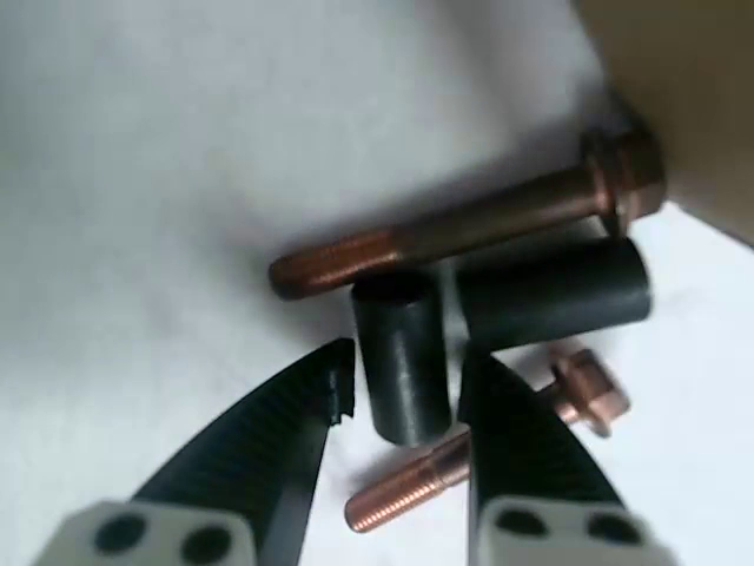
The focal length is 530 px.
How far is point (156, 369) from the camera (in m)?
0.125
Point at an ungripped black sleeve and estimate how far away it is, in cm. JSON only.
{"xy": [401, 320], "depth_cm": 10.3}
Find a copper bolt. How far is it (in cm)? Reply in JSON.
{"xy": [471, 225], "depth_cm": 10.2}
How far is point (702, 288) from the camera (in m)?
0.117
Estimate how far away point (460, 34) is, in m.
0.096
